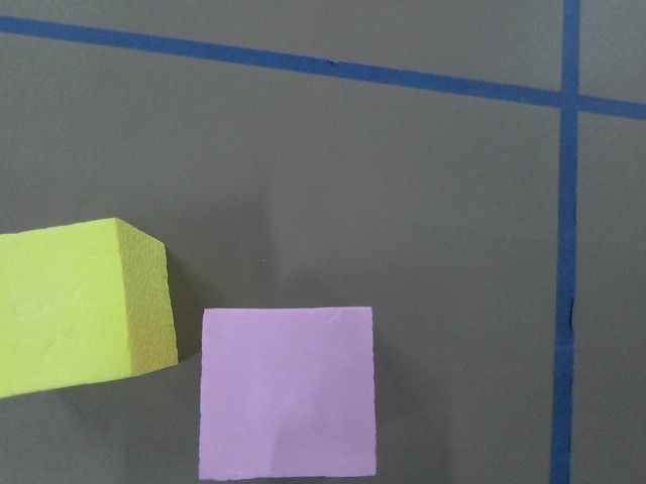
the point at (x=449, y=244) depth value: 24.3 centimetres
the point at (x=252, y=350) depth value: 17.1 centimetres
the point at (x=507, y=94) depth value: 25.9 centimetres
the point at (x=427, y=147) depth value: 25.1 centimetres
